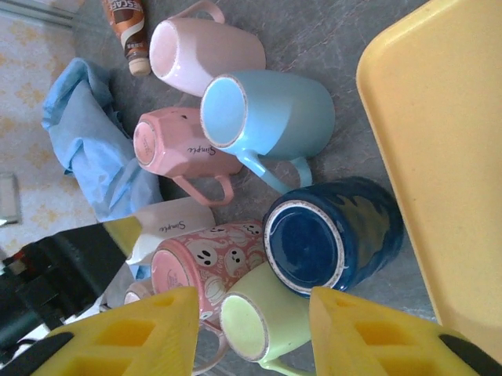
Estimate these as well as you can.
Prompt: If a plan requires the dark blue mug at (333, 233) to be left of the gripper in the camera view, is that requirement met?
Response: no

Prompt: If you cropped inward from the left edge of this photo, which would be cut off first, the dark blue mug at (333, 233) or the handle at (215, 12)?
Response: the handle

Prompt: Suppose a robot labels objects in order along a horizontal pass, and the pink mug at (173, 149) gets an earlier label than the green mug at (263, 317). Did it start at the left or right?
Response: left

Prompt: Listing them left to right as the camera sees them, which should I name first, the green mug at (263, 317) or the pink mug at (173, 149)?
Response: the pink mug

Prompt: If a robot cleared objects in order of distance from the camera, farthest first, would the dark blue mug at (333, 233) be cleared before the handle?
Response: no

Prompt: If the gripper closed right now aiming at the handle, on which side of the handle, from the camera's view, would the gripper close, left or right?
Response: right

